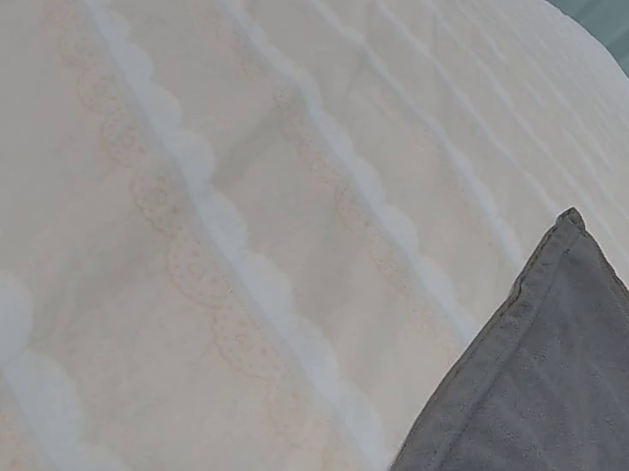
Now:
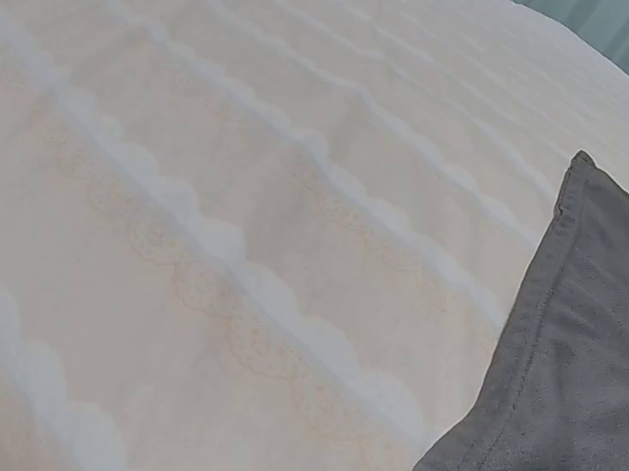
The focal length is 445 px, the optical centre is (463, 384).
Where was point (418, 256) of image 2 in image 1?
[286, 351]
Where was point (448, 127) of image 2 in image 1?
[410, 150]
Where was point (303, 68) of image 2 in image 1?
[247, 41]
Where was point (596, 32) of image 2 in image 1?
out of view
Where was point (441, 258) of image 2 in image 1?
[320, 355]
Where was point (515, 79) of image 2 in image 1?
[527, 99]
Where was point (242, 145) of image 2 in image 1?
[98, 152]
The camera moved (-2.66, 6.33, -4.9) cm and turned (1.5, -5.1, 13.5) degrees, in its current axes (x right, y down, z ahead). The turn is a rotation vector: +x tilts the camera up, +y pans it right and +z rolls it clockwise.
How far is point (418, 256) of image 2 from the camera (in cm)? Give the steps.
In image 1: (286, 351)
Lens distortion: too large to triangulate
Depth ≈ 19.7 cm
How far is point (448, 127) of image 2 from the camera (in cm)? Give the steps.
In image 1: (410, 150)
Lens distortion: too large to triangulate
Depth ≈ 28.2 cm
